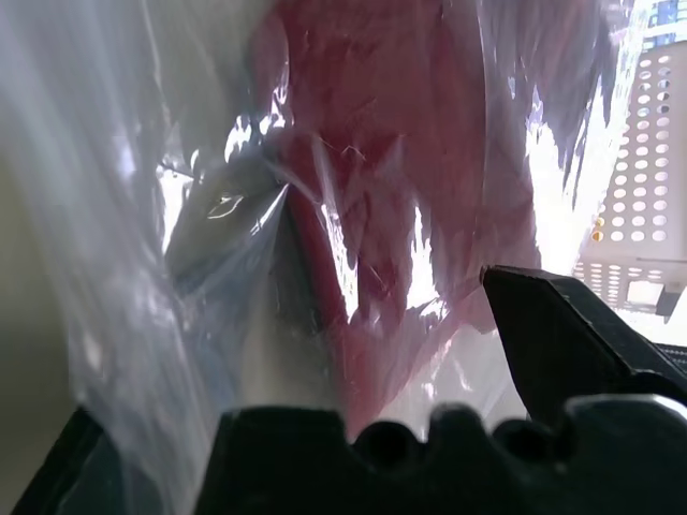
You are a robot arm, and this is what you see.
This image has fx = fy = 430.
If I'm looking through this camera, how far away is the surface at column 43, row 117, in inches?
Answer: 2.8 in
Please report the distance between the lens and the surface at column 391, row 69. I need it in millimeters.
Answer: 111 mm
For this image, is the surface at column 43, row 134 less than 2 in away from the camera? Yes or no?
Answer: No
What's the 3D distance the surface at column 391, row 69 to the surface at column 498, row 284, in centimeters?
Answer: 6.2 cm
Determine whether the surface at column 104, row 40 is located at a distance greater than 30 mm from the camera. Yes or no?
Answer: Yes
